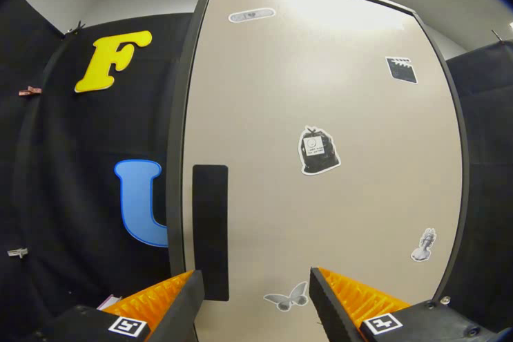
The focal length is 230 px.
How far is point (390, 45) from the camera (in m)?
0.211
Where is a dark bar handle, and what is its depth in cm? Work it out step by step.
Pixel: (208, 173)
Edge pixels: (193, 233), (227, 232)
Size in the image = √((227 − 193)² + (233 − 232)²) = 34 px
Real size ≈ 3.1 cm
Depth = focal length × real size / size in the image = 230 × 3.1 / 34 = 21.0 cm
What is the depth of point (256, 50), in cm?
20.3
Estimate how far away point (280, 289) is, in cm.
19.8
